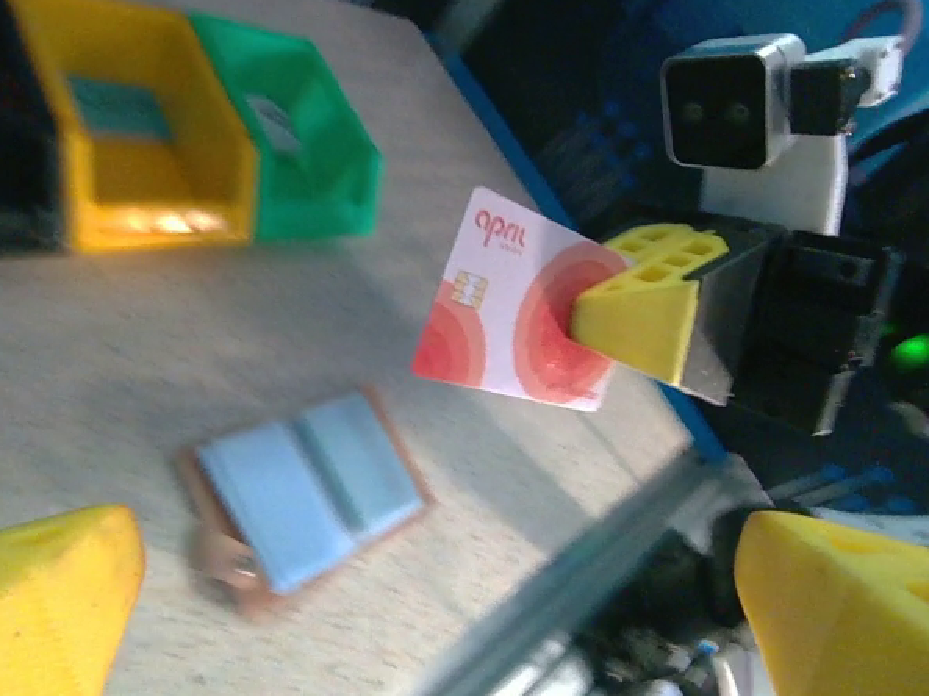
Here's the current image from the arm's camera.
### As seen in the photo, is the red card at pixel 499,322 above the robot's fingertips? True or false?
true

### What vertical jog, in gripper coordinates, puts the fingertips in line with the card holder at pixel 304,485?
19.3 cm down

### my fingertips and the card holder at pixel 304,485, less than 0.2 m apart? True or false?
false

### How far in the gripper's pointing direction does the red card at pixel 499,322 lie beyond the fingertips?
9.1 cm

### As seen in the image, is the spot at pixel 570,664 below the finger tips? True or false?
true

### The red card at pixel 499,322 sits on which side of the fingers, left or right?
right

